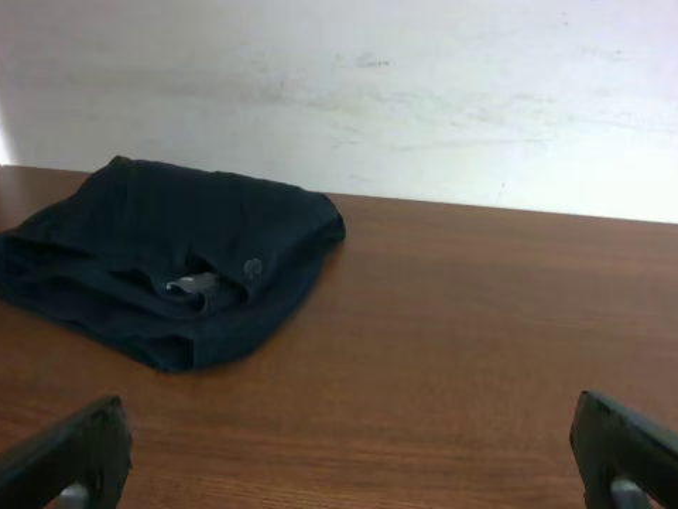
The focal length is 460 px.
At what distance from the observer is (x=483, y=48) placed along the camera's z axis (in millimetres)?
519

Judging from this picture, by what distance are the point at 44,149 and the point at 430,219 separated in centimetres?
54.2

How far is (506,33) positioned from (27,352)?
0.56 metres

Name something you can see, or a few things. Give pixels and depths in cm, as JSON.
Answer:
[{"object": "white wall", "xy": [396, 85], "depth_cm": 55.2}]

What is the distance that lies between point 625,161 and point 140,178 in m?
0.59

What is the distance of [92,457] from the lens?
0.08m

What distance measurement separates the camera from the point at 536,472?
273 millimetres

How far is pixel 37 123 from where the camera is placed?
0.63 metres

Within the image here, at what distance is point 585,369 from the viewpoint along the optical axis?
0.35 meters

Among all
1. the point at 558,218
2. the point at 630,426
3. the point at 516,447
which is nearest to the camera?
the point at 630,426

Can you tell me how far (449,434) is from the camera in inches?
11.64

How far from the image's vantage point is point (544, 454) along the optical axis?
11.18 inches

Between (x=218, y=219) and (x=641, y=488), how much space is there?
0.43 m

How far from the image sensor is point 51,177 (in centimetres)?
63.8

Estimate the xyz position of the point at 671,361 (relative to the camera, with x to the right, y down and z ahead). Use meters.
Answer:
(0.274, 0.088, 0.364)

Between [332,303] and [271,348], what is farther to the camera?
[332,303]

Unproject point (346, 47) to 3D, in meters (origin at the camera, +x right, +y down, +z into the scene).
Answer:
(0.010, -0.243, 0.537)

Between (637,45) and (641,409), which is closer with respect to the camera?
(641,409)
